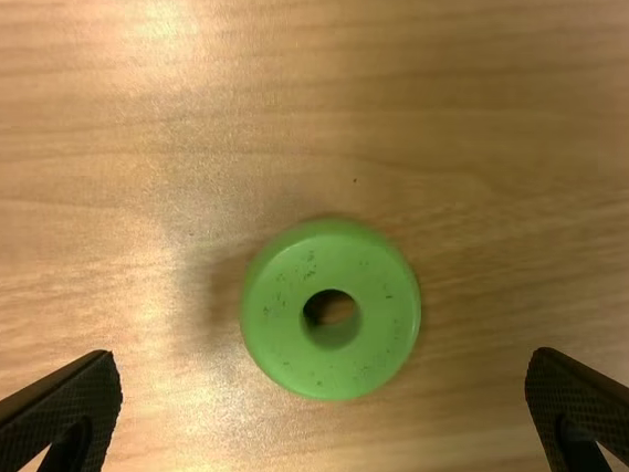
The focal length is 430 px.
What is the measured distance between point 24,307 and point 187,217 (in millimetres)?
61

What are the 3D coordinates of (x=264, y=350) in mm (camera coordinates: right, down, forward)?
(-14, 32, 122)

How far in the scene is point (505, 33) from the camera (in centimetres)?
13.1

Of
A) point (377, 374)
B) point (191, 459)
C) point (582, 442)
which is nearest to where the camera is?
point (582, 442)

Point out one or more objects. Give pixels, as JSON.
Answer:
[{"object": "light green ring", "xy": [276, 338]}]

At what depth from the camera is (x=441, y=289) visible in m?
0.140

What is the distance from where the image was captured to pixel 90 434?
0.072 metres

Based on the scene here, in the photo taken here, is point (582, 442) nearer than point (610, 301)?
Yes

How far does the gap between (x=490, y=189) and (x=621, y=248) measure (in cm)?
4.9

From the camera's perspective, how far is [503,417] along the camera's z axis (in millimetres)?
145

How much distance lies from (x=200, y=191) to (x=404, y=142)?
65 mm

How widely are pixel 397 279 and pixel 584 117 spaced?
81 millimetres

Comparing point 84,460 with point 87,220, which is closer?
point 84,460

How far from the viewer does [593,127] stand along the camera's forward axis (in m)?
0.135

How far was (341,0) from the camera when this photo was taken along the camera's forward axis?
0.129 metres

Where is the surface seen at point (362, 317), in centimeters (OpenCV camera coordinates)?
(1.3, 2.3, 12.1)

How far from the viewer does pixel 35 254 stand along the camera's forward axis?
0.137 metres

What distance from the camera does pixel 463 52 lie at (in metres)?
0.132
